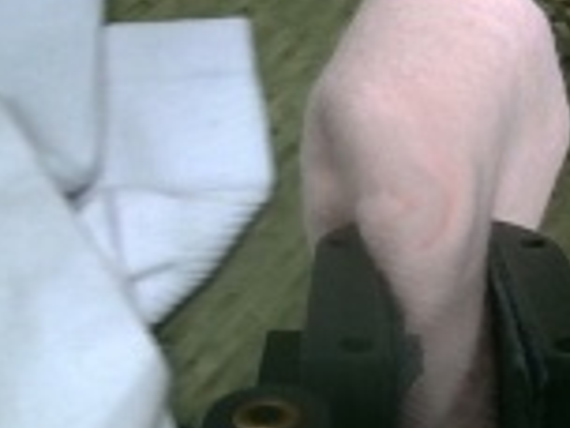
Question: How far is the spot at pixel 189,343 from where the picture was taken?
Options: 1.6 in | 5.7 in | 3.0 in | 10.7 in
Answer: 10.7 in

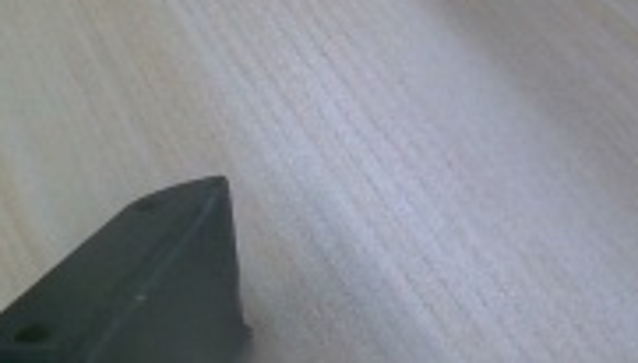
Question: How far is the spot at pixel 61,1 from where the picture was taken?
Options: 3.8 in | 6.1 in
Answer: 6.1 in

